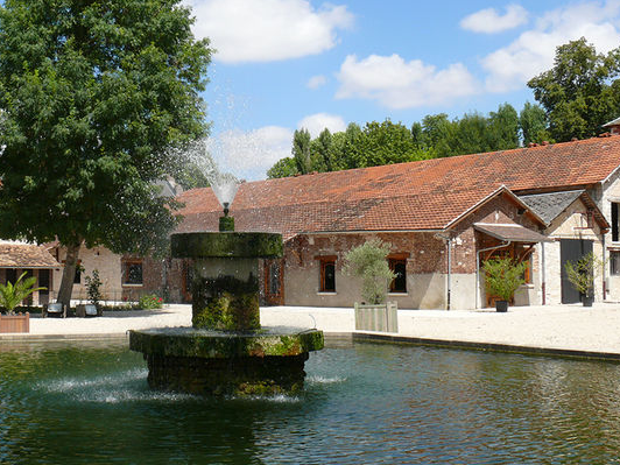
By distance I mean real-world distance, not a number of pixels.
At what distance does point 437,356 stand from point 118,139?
16.9 m

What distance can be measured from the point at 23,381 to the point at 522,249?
2566cm

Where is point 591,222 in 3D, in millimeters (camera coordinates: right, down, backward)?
(13122, -521, -37952)

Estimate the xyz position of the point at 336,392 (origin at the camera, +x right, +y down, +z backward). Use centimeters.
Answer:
(40, 249, -1262)

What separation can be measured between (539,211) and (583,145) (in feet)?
21.9

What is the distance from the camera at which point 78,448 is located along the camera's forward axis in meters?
8.76

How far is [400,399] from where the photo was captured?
39.0 feet

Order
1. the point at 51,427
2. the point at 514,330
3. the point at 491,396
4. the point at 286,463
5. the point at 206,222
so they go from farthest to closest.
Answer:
the point at 206,222, the point at 514,330, the point at 491,396, the point at 51,427, the point at 286,463

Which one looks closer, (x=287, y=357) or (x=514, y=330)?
(x=287, y=357)

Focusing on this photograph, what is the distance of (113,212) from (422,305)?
13.0m

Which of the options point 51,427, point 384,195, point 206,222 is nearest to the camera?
point 51,427

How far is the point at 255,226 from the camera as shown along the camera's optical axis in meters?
40.1

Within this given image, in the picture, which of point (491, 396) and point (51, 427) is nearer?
point (51, 427)

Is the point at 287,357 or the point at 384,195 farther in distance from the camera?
the point at 384,195

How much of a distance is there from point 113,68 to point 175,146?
4.04 meters

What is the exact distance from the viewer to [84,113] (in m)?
28.8

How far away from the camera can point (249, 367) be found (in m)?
12.3

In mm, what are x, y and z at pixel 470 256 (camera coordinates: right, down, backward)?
(6457, 970, -32611)

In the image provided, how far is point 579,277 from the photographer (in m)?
34.7

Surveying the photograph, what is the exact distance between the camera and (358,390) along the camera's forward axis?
12.7 m

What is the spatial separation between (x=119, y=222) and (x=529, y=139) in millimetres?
50752

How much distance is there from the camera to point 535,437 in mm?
9341

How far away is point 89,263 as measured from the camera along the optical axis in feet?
148
